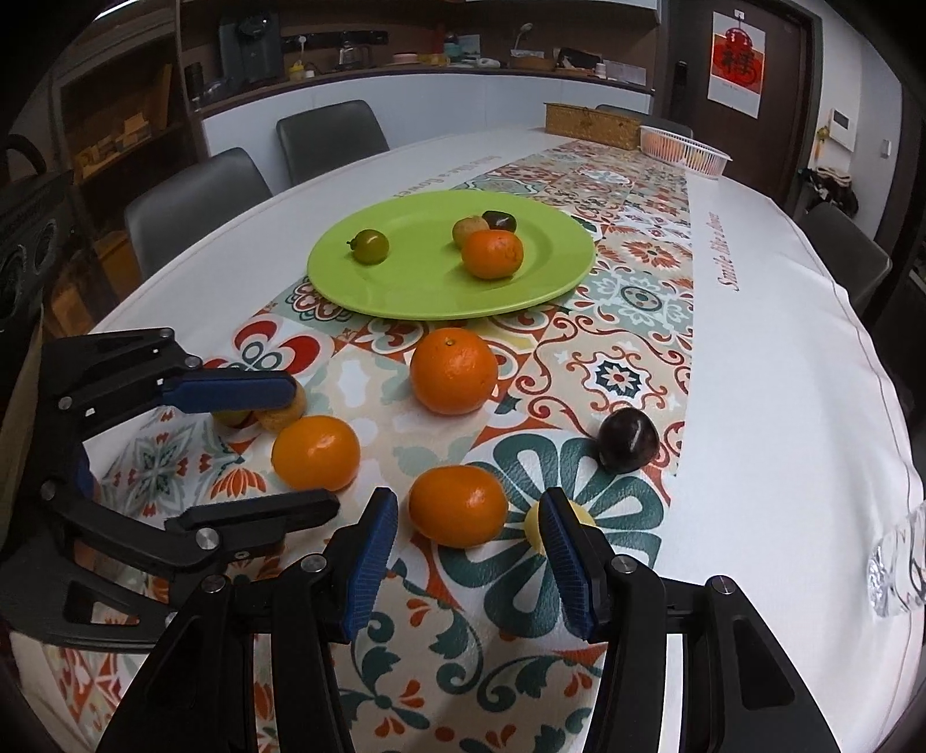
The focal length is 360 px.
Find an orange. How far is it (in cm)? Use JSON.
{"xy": [455, 369], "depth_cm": 14.8}
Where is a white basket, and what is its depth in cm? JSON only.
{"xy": [670, 147], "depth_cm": 61.0}
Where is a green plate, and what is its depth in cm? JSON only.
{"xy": [422, 281], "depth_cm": 23.6}
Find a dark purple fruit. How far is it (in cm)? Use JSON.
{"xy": [628, 440], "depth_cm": 13.4}
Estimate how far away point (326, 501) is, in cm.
10.8
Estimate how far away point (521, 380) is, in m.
0.182
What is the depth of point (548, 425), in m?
0.164
